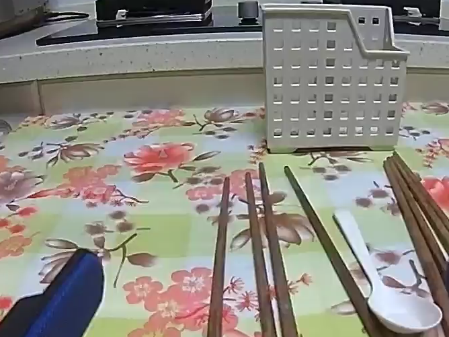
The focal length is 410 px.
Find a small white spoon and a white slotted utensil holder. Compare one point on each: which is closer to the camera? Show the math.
Small white spoon: at (405, 314), depth ~ 20.4 cm
White slotted utensil holder: at (335, 64), depth ~ 39.9 cm
Compare the depths: 20.4 < 39.9
Closer: small white spoon
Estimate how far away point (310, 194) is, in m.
0.35
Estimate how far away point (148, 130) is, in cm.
49.5
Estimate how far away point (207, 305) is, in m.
0.23
